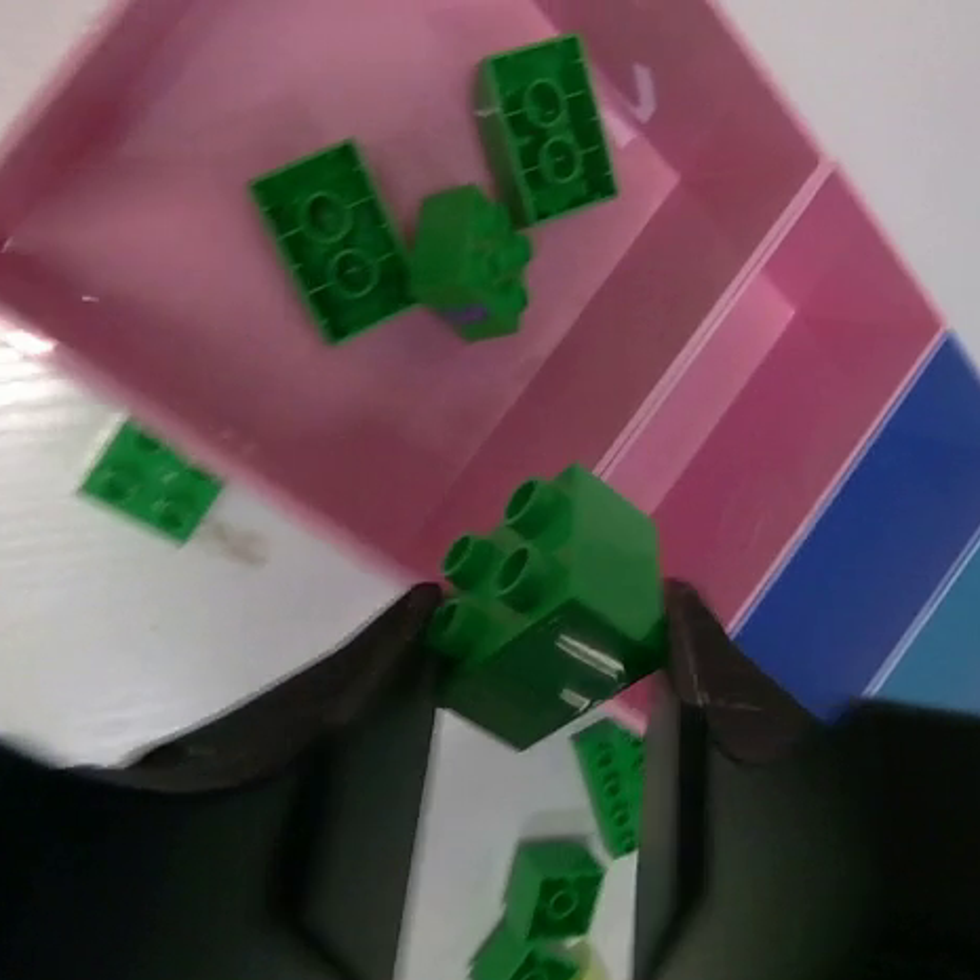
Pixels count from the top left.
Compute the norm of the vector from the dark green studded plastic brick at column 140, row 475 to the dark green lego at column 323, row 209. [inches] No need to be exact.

3 inches

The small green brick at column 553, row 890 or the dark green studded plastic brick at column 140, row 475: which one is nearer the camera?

the dark green studded plastic brick

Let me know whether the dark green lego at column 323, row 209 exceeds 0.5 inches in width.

yes

